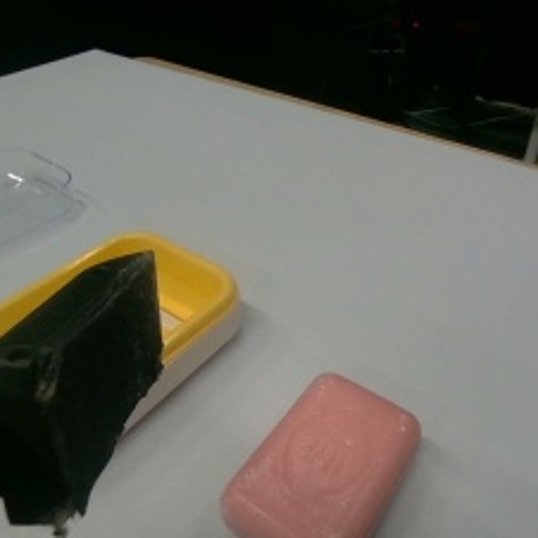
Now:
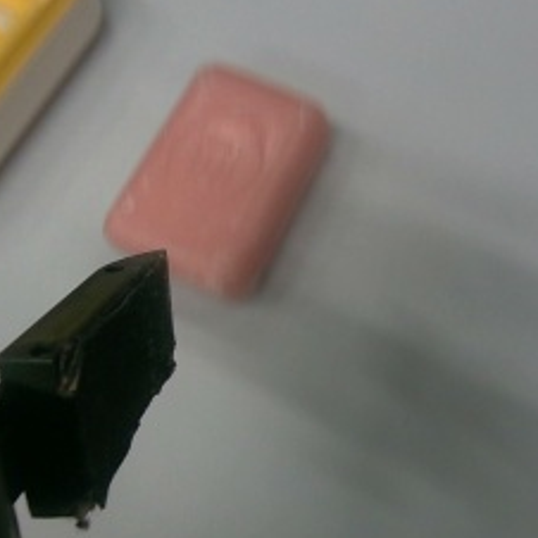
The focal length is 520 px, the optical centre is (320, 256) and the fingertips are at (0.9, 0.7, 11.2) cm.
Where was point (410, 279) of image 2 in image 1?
out of view
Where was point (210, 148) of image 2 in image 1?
[326, 440]
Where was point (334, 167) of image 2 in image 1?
[419, 475]
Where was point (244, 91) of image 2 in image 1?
[356, 395]
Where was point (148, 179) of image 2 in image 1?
[270, 460]
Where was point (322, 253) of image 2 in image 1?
out of view
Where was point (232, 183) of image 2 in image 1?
[343, 472]
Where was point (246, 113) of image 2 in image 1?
[357, 413]
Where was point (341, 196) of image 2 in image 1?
[424, 504]
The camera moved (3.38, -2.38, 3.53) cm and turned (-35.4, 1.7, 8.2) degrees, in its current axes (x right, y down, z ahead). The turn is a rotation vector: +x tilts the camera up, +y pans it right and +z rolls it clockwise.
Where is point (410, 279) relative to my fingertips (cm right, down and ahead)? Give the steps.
Match in image 1: out of view, so can't triangulate
Depth ≈ 18.9 cm
Right of the camera = (x - centre x) · depth / focal length = (410 - 320) · 18.9 / 520 = 3.3 cm
Down from the camera = (y - centre y) · depth / focal length = (279 - 256) · 18.9 / 520 = 0.8 cm
From the fingertips = (right, down, depth) - fingertips = (3.3, 0.8, 18.9) - (0.9, 0.7, 11.2) = (2.4, 0.1, 7.7) cm
Between the fingers? no
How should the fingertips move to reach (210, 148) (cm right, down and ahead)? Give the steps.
Match in image 1: (326, 440)
Lens distortion: small
Corrected for the turn = (326, 440) rotated by (35.4, -1.7, -8.2) degrees = (312, 107)
Parallax in x = 312 - 210 = 102 px
Pixels from centre = 312 - 320 = -8 px
Depth = (focal length · move right - pixels from centre · move ahead) / parallax = (520 · 3.38 - (-8) · 3.53) / 102 = (1757.6 - (-28.24)) / 102 = 1785.84 / 102 = 17.5 cm
Right of the camera = (x - centre x) · depth / focal length = (210 - 320) · 17.5 / 520 = -3.7 cm
Down from the camera = (y - centre y) · depth / focal length = (148 - 256) · 17.5 / 520 = -3.6 cm
From the fingertips = (right, down, depth) - fingertips = (-3.7, -3.6, 17.5) - (0.9, 0.7, 11.2) = (-4.6, -4.3, 6.3) cm
Between the fingers? no
